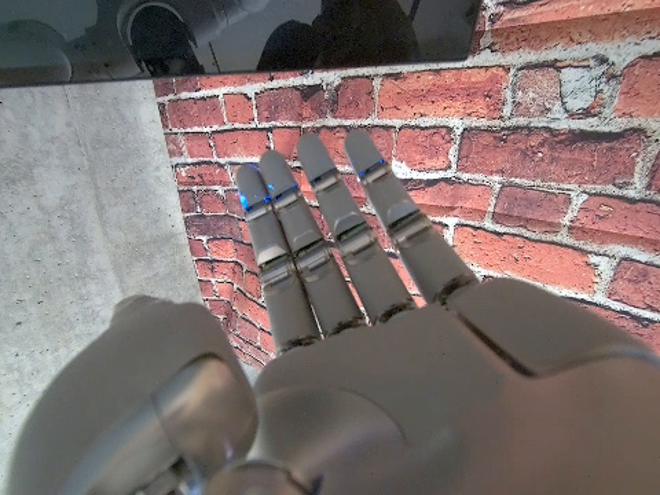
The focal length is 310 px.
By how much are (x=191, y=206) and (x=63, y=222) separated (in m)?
0.298

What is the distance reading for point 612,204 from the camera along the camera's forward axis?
15.66 inches

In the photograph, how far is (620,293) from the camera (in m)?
0.420

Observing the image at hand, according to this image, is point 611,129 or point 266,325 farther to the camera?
point 266,325

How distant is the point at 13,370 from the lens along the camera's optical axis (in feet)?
2.158

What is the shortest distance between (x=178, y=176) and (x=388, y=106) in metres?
0.622

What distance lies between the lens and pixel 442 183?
50.0 centimetres

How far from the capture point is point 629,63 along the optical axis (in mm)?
360

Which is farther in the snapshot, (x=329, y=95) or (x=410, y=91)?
(x=329, y=95)

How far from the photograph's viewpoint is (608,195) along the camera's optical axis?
1.305 ft

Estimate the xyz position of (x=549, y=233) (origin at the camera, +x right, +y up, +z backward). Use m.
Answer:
(0.300, 0.018, -0.444)

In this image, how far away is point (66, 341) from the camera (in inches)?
29.24

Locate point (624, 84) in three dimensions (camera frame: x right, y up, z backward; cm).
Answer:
(32.4, 16.5, -36.5)

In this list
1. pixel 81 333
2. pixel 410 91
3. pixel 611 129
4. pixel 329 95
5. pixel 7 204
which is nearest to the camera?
pixel 611 129

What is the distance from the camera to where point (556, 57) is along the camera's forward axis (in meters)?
0.388

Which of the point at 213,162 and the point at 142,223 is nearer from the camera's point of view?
the point at 213,162

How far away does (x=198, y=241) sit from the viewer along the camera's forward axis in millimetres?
908

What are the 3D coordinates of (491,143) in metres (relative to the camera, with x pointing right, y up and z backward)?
(0.224, 0.133, -0.448)

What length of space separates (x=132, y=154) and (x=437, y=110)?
0.791 meters

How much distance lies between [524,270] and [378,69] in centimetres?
35.9

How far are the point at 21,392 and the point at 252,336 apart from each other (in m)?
0.551

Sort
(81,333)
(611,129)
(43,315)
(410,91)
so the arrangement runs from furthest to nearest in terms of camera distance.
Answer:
(81,333)
(43,315)
(410,91)
(611,129)

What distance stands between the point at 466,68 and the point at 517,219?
8.14 inches
